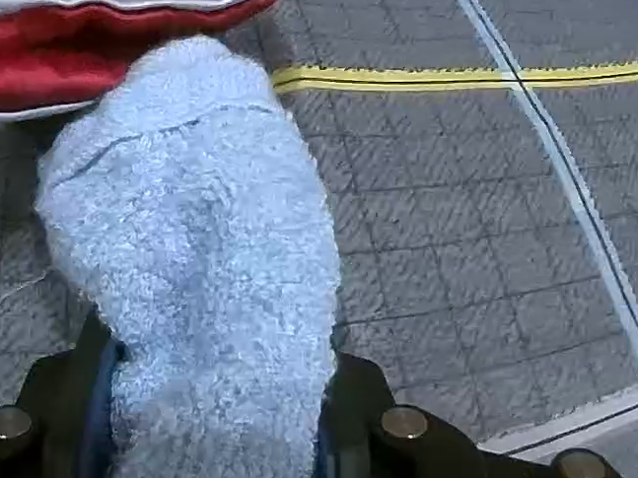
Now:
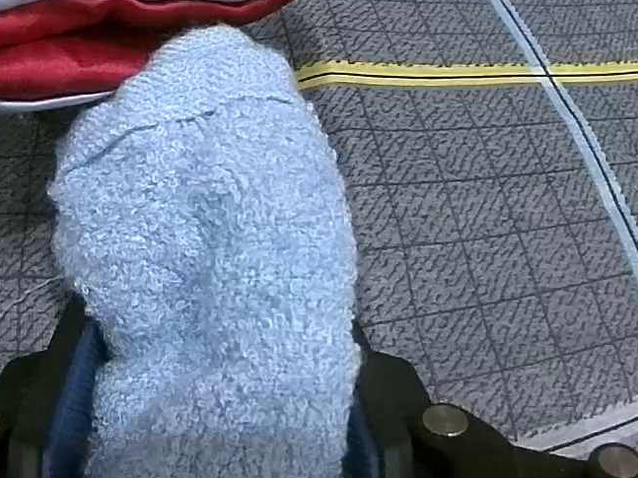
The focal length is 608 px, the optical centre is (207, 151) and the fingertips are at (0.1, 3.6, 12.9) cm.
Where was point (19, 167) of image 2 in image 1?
out of view
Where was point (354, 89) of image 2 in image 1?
[325, 95]
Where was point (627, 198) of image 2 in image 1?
[596, 202]
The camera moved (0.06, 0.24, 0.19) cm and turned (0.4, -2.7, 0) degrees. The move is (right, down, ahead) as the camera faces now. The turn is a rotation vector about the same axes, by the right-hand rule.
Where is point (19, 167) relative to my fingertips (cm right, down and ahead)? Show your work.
Match in image 1: out of view, so can't triangulate
Depth by eye: about 14.8 cm
Right of the camera: about -4.8 cm
Down from the camera: about 0.4 cm
Offset = (right, down, depth) - fingertips = (-4.8, 0.4, 14.8) - (0.1, 3.6, 12.9) = (-4.9, -3.2, 1.9) cm
Would closing now pinch that exact spot? no
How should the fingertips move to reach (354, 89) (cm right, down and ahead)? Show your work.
Match in image 1: (325, 95)
Lens distortion: small
Without the rotation = (325, 95) rotated by (-0.4, 2.7, 0) degrees = (355, 99)
Disparity in y = 99 - 89 = 10 px
Pixels from centre = 99 - 151 = -52 px
Depth = (focal length * move down - pixels from centre * move ahead) / disparity = (608 * 0.24 - (-52) * 0.19) / 10 = (145.92 - (-9.88)) / 10 = 155.8 / 10 = 15.6 cm
Right of the camera = (x - centre x) * depth / focal length = (354 - 207) * 15.6 / 608 = 3.8 cm
Down from the camera = (y - centre y) * depth / focal length = (89 - 151) * 15.6 / 608 = -1.6 cm
Offset = (right, down, depth) - fingertips = (3.8, -1.6, 15.6) - (0.1, 3.6, 12.9) = (3.7, -5.2, 2.7) cm
Would closing now pinch that exact spot? no
